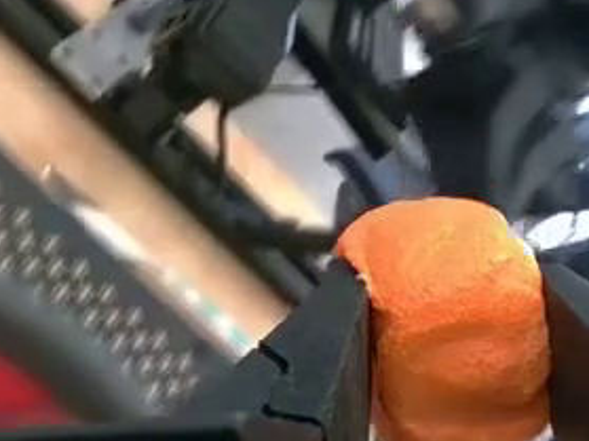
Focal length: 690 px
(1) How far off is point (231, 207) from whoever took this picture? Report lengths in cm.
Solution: 63.4 centimeters
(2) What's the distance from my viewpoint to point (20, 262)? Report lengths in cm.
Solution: 28.9 centimeters
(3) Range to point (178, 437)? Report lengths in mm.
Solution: 38 millimeters
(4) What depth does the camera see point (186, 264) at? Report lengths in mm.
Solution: 586 millimeters
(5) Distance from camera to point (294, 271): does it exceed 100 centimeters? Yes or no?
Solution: No
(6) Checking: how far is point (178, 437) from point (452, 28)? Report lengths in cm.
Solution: 23.7 centimeters
